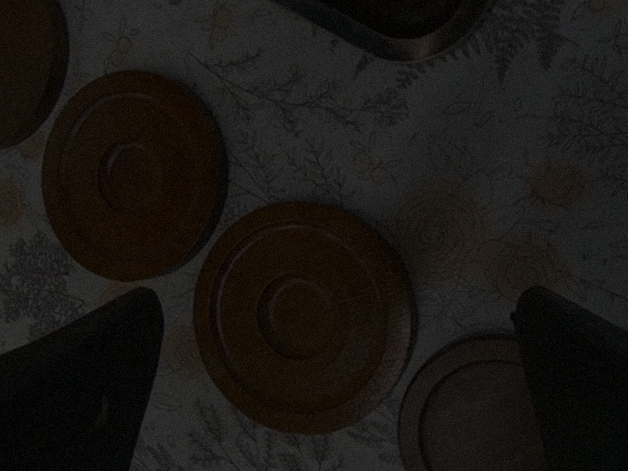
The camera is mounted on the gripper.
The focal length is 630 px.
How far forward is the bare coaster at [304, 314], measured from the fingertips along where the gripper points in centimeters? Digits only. 7.5
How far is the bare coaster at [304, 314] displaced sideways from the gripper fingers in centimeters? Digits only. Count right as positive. -1.7
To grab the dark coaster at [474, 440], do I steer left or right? right
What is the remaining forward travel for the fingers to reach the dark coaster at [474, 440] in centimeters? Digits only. 1.9
